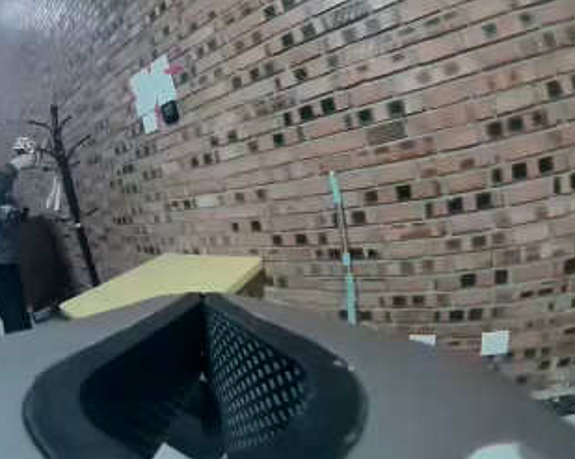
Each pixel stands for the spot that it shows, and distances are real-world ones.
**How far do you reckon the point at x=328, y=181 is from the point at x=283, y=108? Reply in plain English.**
Between the point at x=328, y=181 and the point at x=283, y=108, the distance is 28.0 cm.

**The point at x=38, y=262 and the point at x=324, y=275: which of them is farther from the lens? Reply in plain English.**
Comparing the point at x=38, y=262 with the point at x=324, y=275, the object at greater depth is the point at x=38, y=262.

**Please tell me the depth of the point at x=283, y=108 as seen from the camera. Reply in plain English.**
The image puts the point at x=283, y=108 at a depth of 88.8 cm.

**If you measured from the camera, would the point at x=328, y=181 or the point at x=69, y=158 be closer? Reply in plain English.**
Looking at the point at x=328, y=181 and the point at x=69, y=158, the camera sits closer to the point at x=328, y=181.

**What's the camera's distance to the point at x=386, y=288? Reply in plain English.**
Relative to the camera, the point at x=386, y=288 sits at a depth of 98.2 cm.

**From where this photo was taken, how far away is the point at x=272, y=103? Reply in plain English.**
The range from the camera to the point at x=272, y=103 is 89.5 cm.

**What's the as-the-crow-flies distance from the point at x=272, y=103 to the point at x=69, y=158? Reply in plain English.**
The point at x=272, y=103 and the point at x=69, y=158 are 172.8 cm apart.

